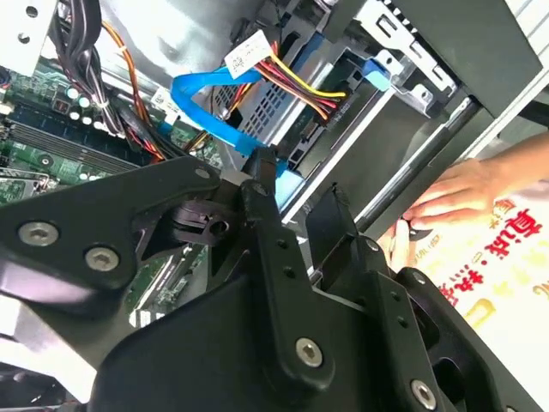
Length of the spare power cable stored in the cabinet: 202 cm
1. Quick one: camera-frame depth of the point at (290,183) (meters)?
0.208 m
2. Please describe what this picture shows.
A black mechanical gripper is positioned over an open electronics chassis containing green circuit boards, colored cables and a blue strap-like part, while a person's hand is visible at the right.
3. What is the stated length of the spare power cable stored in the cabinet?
The stated length of the spare power cable is 202 cm.
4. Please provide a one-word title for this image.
Electronics
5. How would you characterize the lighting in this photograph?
The lighting is bright, with some overexposed areas near the edges of the image.
